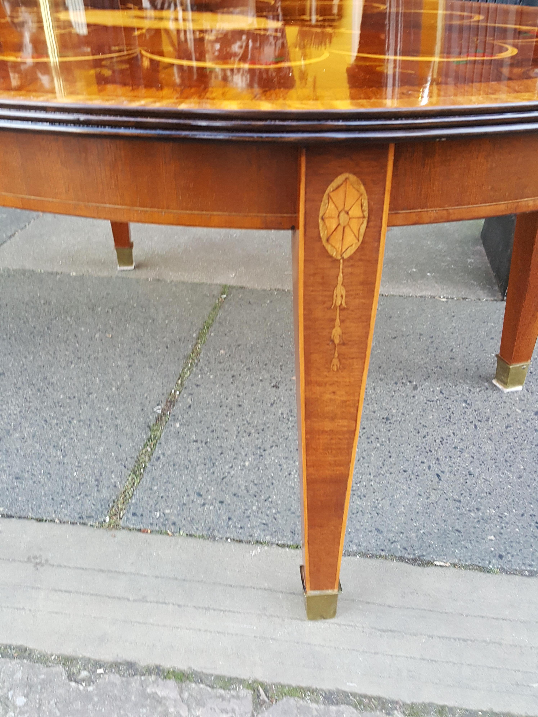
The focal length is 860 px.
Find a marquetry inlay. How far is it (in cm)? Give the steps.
Pixel: (342, 236)
Opposite edges: (333, 370), (346, 173)
Size in the image = √((346 − 333)² + (370 − 173)²) = 197 px
True size ≈ 23.0 cm
Distance = focal length × true size / size in the image = 860 × 23.0 / 197 = 100.4 cm
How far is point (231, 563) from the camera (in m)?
1.408
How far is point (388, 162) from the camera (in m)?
0.982
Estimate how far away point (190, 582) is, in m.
1.376
